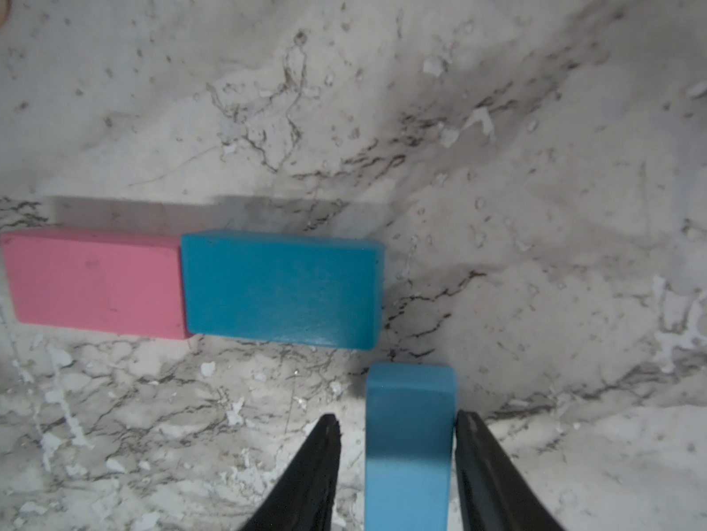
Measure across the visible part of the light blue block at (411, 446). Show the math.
True span ≈ 2.7 cm
Edges: (365, 446), (452, 447)
Span in the image = √((452 − 365)² + (447 − 446)²) = 87 px
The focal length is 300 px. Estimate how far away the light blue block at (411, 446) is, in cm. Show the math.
Depth = focal length × true span ÷ span in the image = 300 × 2.7 ÷ 87 = 9.3 cm
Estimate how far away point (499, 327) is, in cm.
9.9
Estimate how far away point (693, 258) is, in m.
0.09
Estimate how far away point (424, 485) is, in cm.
9.4
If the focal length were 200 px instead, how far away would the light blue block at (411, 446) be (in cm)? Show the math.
Depth = focal length × true span ÷ span in the image = 200 × 2.7 ÷ 87 = 6.2 cm
